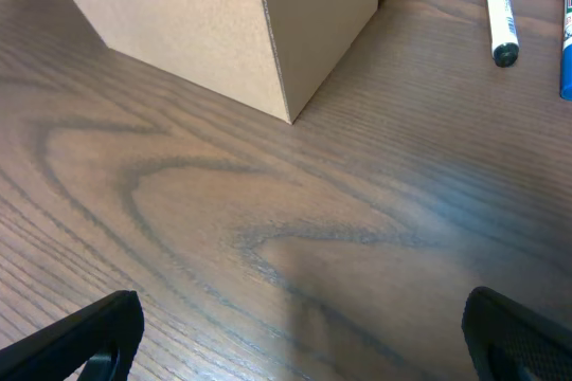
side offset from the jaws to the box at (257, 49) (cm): left by 2.4
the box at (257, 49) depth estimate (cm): 19.2
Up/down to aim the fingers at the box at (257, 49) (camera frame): up
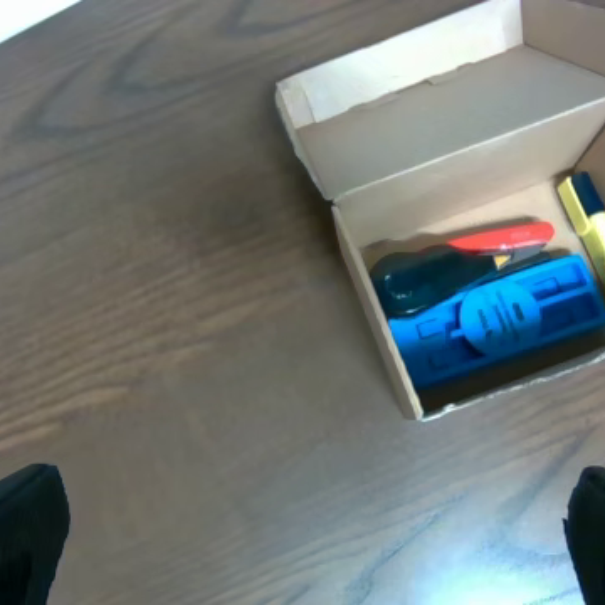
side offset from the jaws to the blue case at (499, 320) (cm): right by 12.7
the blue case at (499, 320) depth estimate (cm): 36.9
